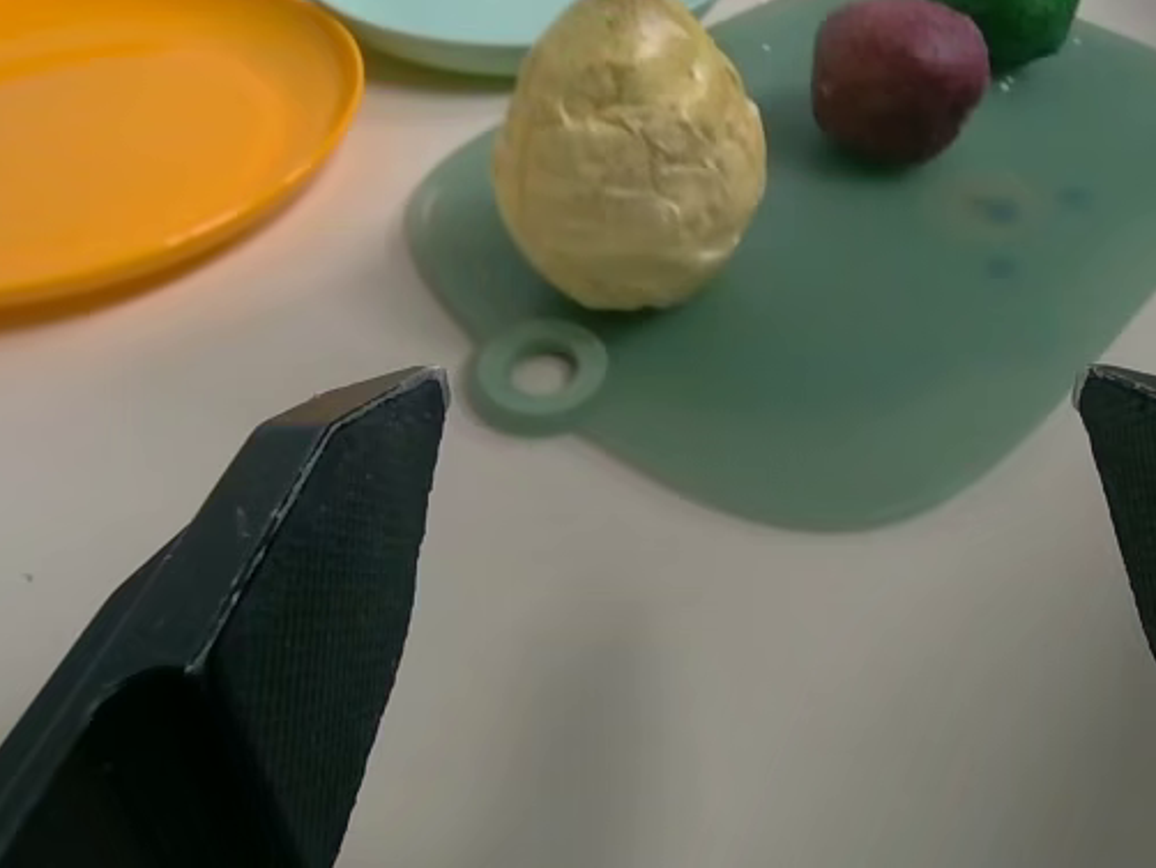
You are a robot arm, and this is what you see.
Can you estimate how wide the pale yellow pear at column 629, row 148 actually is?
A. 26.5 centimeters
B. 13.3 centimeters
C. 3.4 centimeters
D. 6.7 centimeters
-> D.
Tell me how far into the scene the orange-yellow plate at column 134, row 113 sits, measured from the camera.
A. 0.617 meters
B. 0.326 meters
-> B.
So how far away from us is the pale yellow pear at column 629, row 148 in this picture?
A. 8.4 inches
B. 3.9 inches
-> A.
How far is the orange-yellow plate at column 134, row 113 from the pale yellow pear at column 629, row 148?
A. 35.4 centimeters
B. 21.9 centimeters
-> B.
